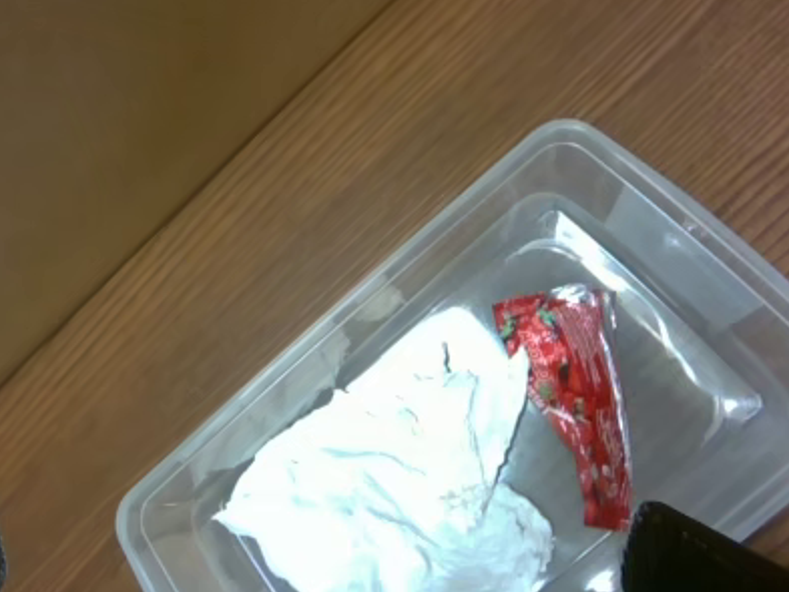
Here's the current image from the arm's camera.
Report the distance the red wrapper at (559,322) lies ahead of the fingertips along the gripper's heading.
Looks like 0.259 m.

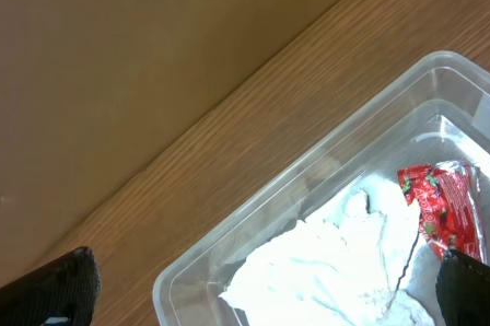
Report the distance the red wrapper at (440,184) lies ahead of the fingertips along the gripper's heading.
Looks like 0.194 m.

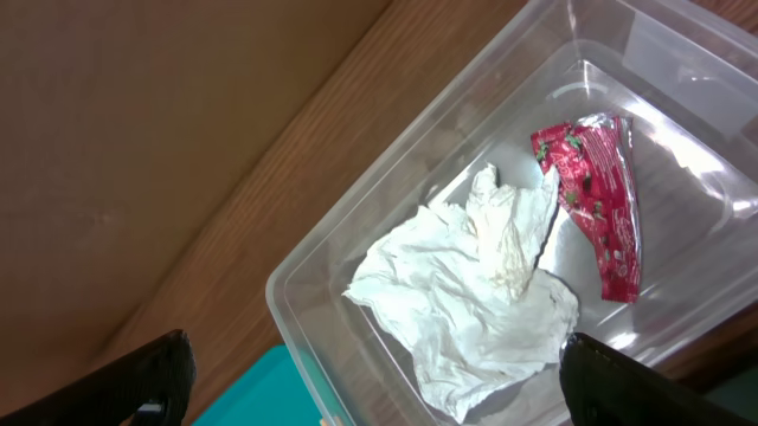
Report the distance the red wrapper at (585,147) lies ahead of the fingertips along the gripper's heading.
Looks like 0.204 m.

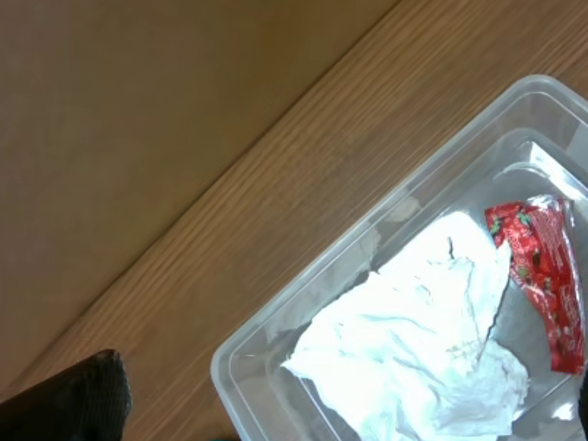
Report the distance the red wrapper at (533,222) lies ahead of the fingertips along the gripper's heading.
Looks like 0.258 m.

